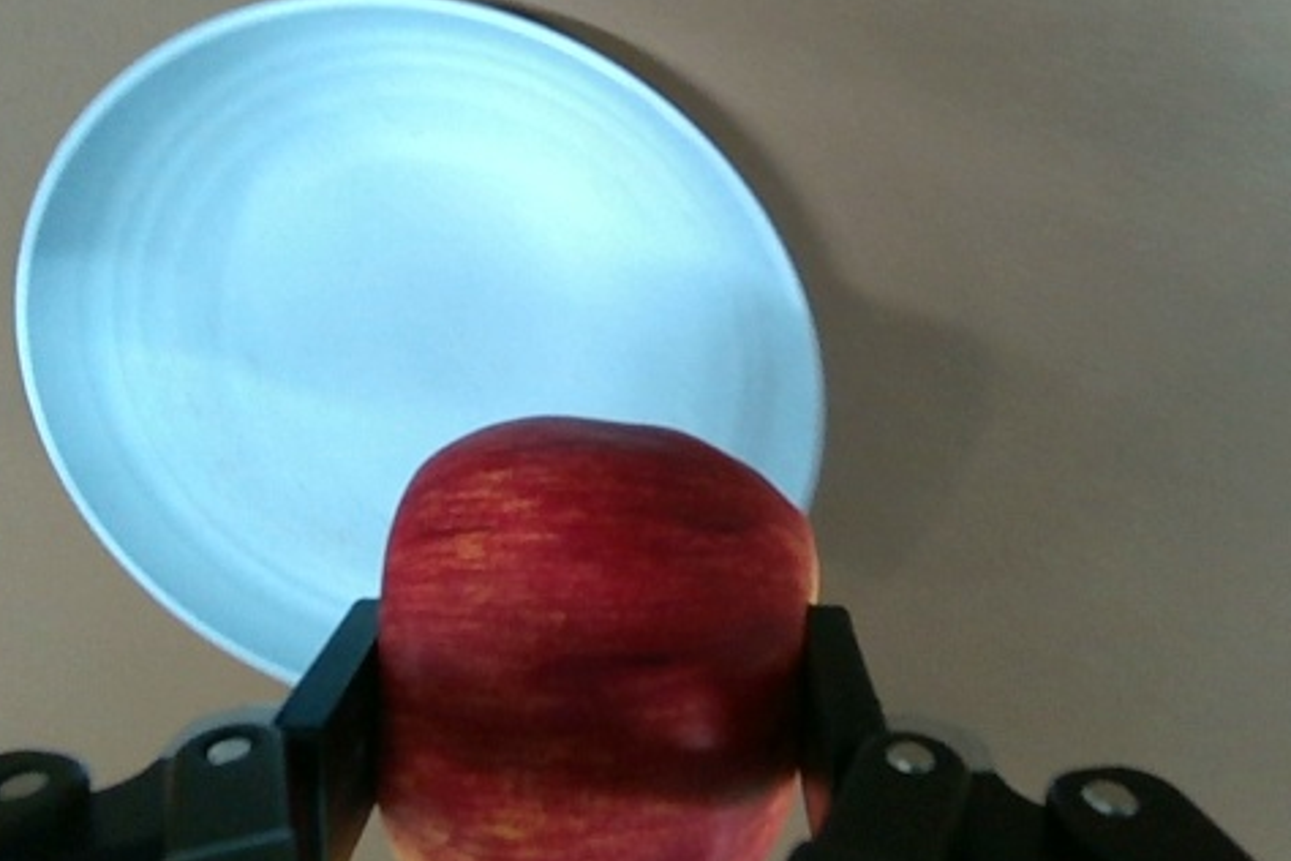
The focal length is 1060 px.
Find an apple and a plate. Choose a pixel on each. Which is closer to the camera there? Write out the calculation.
Apple: at (597, 584), depth ≈ 13.3 cm
Plate: at (349, 230), depth ≈ 26.5 cm
Compare the depths: 13.3 < 26.5
Closer: apple
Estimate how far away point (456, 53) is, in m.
0.24
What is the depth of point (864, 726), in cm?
12.4
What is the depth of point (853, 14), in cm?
23.9
